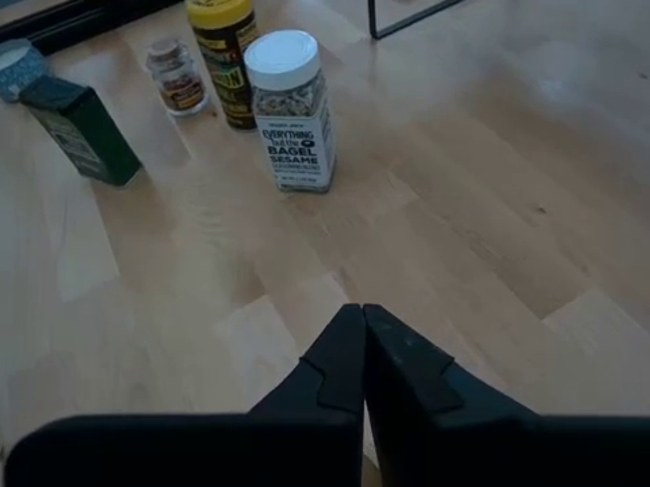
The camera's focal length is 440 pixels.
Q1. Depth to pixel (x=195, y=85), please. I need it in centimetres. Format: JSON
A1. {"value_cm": 40.4}

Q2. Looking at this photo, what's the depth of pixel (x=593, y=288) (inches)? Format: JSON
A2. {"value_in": 10.4}

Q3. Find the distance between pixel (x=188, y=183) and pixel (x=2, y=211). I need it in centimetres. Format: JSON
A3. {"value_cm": 17.0}

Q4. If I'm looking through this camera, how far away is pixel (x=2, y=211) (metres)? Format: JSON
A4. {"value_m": 0.376}

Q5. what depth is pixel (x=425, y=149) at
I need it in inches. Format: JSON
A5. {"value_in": 13.8}

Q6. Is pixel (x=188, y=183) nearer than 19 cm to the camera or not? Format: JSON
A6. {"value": false}

